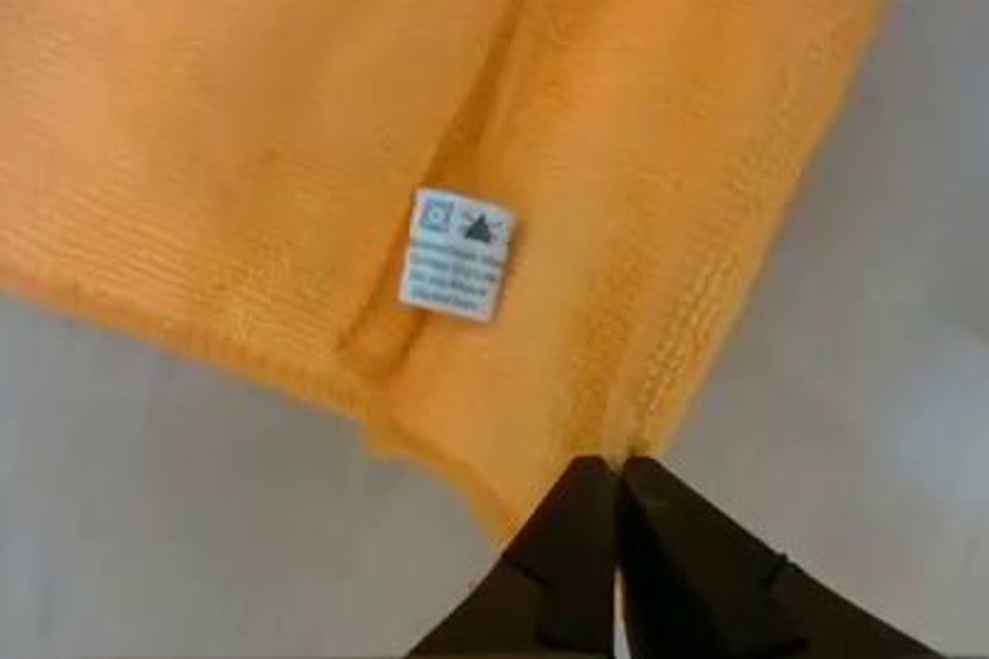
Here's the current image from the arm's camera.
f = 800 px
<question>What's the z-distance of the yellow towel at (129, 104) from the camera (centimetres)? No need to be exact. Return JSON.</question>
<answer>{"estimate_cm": 13}</answer>
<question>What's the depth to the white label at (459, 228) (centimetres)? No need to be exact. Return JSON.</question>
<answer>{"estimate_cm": 14}</answer>
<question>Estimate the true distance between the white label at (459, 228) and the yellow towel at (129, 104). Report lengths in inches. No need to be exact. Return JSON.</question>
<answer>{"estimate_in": 2}</answer>
